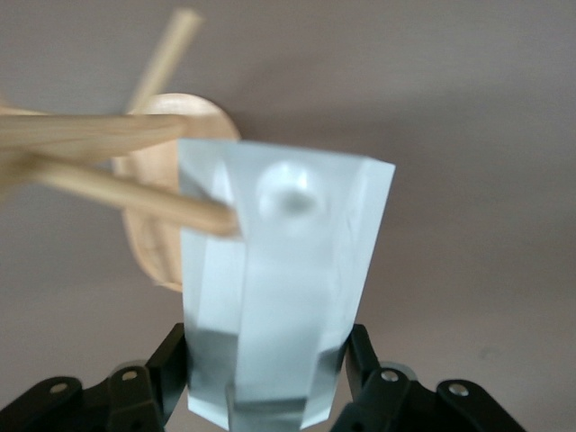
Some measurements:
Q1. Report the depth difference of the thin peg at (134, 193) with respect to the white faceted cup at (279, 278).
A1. -0.031 meters

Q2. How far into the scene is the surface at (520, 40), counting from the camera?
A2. 0.369 meters

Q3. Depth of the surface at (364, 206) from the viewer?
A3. 0.119 meters

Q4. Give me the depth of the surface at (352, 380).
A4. 0.137 meters

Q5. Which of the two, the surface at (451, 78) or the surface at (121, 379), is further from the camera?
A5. The surface at (451, 78)

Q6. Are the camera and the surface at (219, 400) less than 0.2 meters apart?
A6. Yes

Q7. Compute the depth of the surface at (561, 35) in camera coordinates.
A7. 0.372 meters

